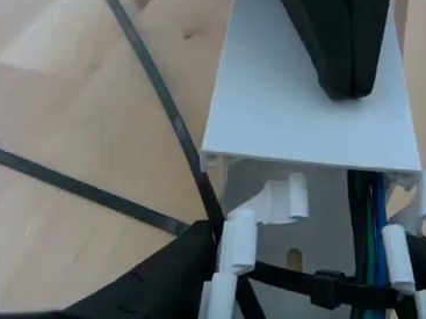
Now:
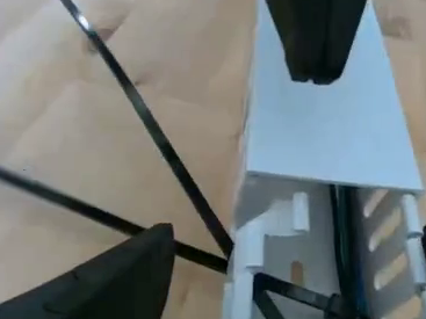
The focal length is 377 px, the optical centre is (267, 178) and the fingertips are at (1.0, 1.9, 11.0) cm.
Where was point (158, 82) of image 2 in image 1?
[212, 34]
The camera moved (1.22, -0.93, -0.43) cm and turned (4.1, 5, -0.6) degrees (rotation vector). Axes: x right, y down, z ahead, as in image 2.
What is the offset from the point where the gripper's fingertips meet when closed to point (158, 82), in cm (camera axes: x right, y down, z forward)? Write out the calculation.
Match in image 1: (212, 34)
Lens distortion: small
With the camera's turn undone = (212, 34) rotated by (-4.1, -5, 0.6) degrees = (181, 61)
Shift in x = 181 − 158 = 23 px
Pixels from centre = 181 − 267 = -86 px
Depth = (focal length × move right − pixels from centre × move ahead) ÷ shift = (377 × 1.22 − (-86) × (-0.43)) ÷ 23 = (459.94 − 36.98) ÷ 23 = 422.96 ÷ 23 = 18.4 cm
Right of the camera = (x − centre x) × depth ÷ focal length = (158 − 267) × 18.4 ÷ 377 = -5.3 cm
Down from the camera = (y − centre y) × depth ÷ focal length = (82 − 178) × 18.4 ÷ 377 = -4.7 cm
Offset = (right, down, depth) − fingertips = (-5.3, -4.7, 18.4) − (1.0, 1.9, 11.0) = (-6.3, -6.6, 7.4) cm
Would the fingertips close on that exact spot? no
